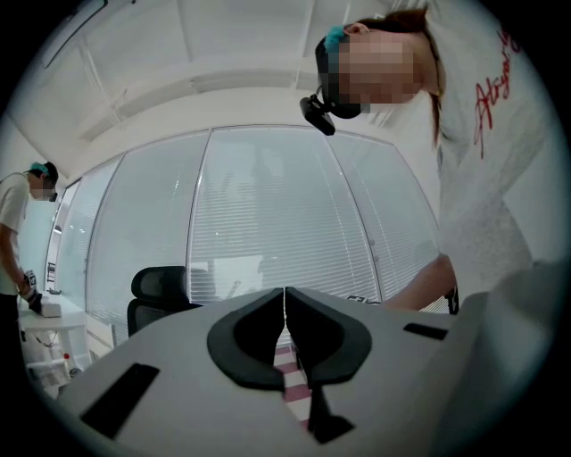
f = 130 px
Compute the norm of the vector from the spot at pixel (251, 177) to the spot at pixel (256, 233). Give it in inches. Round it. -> 16 in
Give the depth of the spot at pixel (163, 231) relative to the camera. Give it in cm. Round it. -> 65 cm
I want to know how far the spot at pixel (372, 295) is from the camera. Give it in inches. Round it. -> 27 in
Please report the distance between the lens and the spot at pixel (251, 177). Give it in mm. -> 866 mm
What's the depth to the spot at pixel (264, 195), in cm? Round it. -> 83 cm
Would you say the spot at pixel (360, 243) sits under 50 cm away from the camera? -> no
